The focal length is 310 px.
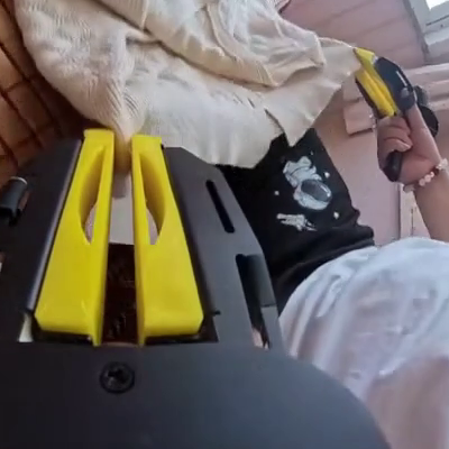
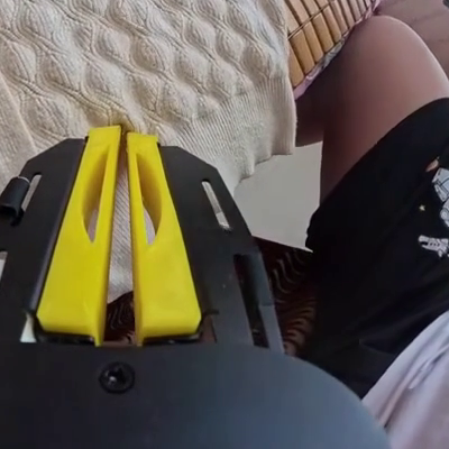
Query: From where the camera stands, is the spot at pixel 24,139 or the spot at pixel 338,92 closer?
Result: the spot at pixel 24,139
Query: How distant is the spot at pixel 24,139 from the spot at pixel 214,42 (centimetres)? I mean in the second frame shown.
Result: about 13.2 centimeters
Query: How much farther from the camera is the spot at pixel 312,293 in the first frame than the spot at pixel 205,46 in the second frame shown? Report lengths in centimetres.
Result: 11.1 centimeters
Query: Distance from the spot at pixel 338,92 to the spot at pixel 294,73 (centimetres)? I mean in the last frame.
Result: about 10.3 centimeters
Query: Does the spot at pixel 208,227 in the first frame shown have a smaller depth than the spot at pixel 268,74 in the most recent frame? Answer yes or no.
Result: yes
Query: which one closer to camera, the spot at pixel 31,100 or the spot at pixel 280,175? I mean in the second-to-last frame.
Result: the spot at pixel 31,100
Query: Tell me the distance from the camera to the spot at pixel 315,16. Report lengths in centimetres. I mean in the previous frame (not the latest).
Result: about 130.5 centimeters
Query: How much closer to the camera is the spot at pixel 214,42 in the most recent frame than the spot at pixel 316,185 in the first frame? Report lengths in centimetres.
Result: 16.3 centimeters
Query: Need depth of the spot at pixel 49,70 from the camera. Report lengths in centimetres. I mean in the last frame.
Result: about 12.7 centimeters
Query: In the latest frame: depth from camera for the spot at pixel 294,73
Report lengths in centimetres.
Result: about 24.5 centimeters
